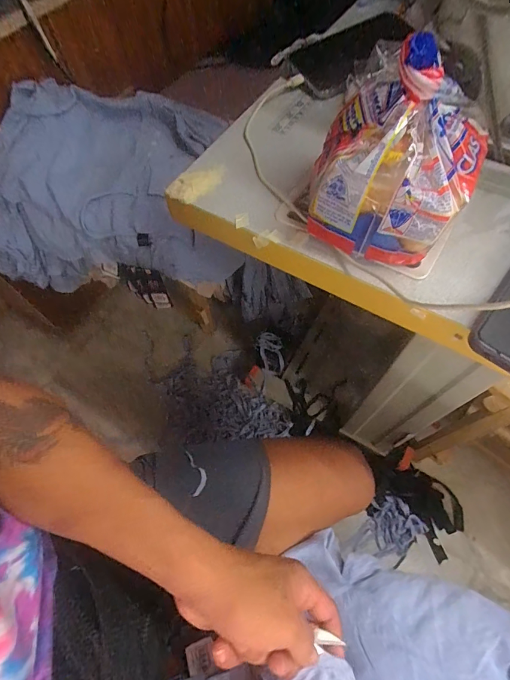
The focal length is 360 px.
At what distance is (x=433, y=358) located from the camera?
0.499 meters

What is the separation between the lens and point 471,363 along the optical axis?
1.548 feet

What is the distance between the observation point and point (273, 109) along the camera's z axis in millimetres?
428

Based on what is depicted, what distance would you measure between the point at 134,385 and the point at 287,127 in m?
0.822

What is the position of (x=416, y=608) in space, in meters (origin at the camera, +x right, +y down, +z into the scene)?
(0.184, 0.307, 0.416)

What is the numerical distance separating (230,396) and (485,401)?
2.025 feet

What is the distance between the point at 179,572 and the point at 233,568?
38 mm

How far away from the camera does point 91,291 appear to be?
1020 mm

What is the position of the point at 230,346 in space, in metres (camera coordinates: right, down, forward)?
(-0.075, 0.021, 1.093)

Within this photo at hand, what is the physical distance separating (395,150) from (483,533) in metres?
0.956

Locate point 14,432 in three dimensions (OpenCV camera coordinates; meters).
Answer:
(-0.173, 0.066, 0.261)

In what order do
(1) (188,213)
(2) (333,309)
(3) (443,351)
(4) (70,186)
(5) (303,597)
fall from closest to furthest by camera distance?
(5) (303,597)
(1) (188,213)
(3) (443,351)
(4) (70,186)
(2) (333,309)

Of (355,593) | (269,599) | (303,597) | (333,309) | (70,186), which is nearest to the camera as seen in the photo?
(269,599)

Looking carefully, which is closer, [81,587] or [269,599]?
[269,599]

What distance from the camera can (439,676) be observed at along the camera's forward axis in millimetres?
366

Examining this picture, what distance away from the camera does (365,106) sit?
0.279 metres

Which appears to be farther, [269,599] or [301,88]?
[301,88]

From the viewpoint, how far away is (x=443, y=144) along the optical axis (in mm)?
260

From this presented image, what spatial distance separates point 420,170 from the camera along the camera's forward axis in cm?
26.2

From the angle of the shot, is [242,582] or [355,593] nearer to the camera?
[242,582]

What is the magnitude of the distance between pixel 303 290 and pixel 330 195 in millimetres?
616

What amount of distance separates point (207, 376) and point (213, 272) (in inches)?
16.41

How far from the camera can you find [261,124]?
411mm
